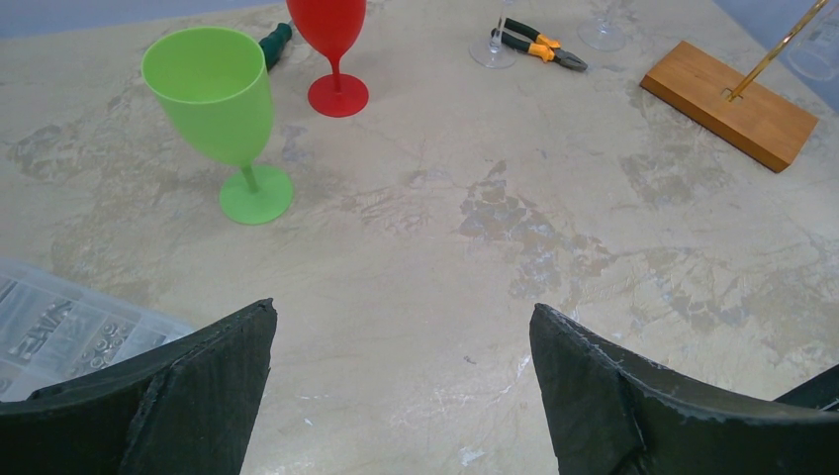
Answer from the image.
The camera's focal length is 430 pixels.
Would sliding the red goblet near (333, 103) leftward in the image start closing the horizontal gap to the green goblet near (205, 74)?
Yes.

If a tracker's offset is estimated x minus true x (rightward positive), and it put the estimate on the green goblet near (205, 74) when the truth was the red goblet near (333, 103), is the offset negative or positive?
Negative.

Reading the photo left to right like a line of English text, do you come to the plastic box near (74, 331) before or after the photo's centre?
Before.

